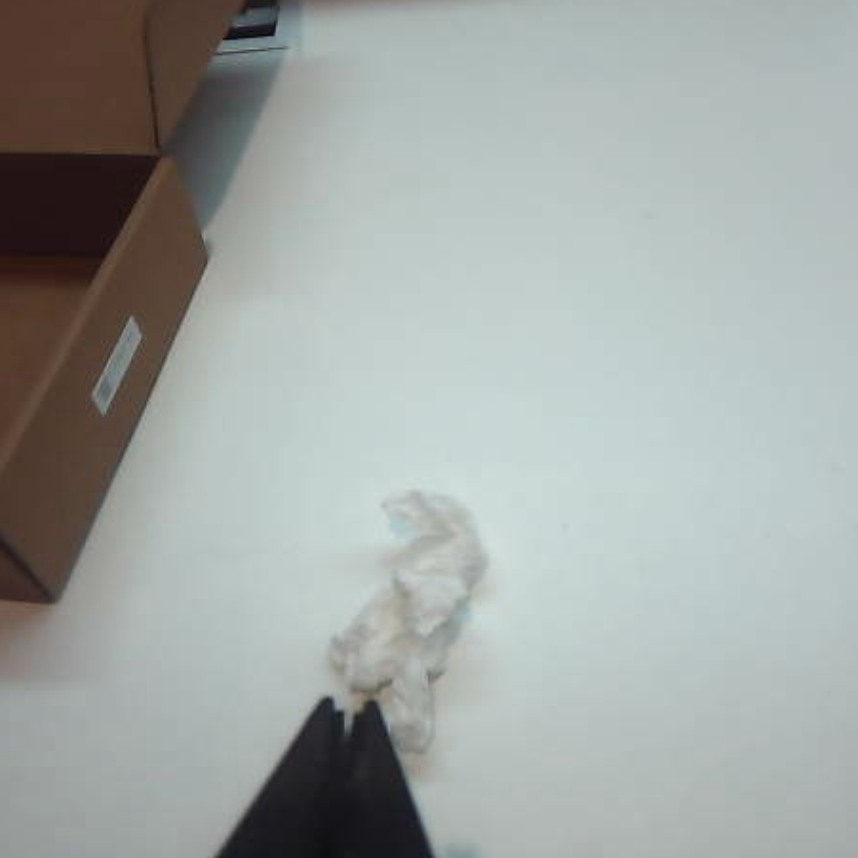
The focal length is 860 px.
Q1. What is the depth gap between the gripper fingertips and the box @ (x=40, y=459), along the approach direction only?
A1. Something like 18.0 cm.

Q2. Find the depth of the wad @ (x=417, y=607).
A2. Maybe 30.2 cm.

Q3. Which way, and how far, should the hand shift sideways to be centered on the box @ (x=40, y=459)?
A3. I'd say 13.0 cm to the left.

